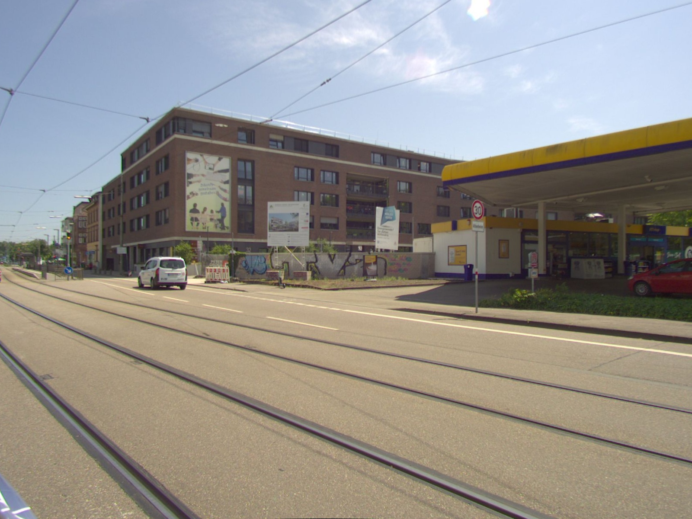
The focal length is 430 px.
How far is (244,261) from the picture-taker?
3137 cm

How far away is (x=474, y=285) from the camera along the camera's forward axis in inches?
903

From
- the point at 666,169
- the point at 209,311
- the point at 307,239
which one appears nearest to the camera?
the point at 209,311

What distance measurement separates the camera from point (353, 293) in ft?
67.5

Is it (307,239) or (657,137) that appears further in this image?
(307,239)

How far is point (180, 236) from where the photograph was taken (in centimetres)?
4492

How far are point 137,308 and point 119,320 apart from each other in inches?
128

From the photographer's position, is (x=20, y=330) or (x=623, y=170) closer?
(x=20, y=330)

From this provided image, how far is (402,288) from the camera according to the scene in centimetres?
2228

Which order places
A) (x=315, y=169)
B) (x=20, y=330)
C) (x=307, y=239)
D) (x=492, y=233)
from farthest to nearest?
1. (x=315, y=169)
2. (x=307, y=239)
3. (x=492, y=233)
4. (x=20, y=330)

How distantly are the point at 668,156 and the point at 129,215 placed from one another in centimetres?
6097

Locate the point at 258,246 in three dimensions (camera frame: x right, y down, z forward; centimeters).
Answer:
(-1031, -144, 5013)

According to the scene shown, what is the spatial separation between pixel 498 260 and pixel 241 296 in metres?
14.7

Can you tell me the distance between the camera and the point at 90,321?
393 inches

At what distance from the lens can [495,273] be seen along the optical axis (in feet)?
82.1

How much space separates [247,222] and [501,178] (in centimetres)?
3622

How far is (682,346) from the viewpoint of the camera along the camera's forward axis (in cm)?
823

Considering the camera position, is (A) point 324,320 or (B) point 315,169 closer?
(A) point 324,320

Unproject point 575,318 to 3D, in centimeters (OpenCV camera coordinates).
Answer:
(598, 150, 1153)

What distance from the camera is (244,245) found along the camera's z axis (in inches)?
1933

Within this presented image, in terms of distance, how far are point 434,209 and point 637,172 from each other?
4876 centimetres

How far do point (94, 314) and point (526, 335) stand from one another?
35.3 feet

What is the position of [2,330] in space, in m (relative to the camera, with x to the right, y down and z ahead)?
(-7.10, 1.42, 8.64)
